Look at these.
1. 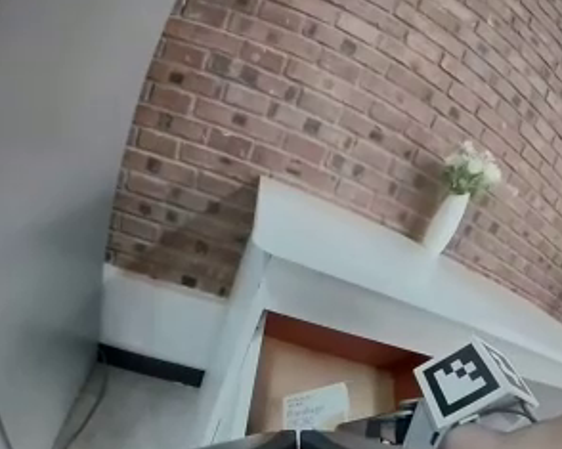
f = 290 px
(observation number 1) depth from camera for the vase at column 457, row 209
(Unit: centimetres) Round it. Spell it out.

Seventy-eight centimetres

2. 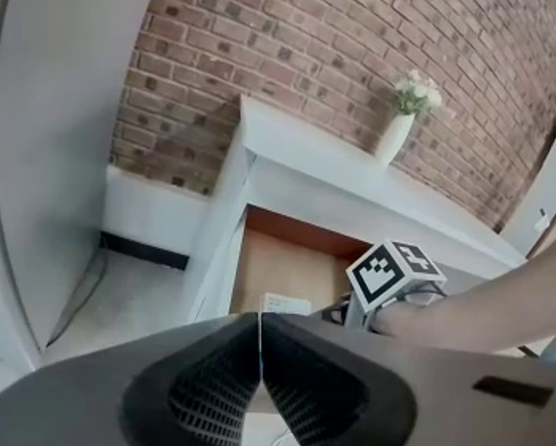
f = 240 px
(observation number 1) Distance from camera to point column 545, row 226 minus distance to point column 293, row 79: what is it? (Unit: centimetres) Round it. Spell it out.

Eighteen centimetres

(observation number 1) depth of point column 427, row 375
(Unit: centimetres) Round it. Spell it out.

Twenty-one centimetres

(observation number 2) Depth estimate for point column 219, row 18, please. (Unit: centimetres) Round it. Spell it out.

Fifty-five centimetres

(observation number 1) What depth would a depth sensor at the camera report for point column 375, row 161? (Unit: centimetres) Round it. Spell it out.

Eighty-three centimetres

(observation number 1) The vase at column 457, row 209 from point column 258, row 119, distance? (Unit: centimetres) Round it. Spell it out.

Sixty-two centimetres

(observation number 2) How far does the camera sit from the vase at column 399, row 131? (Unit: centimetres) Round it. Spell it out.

Seventy-seven centimetres

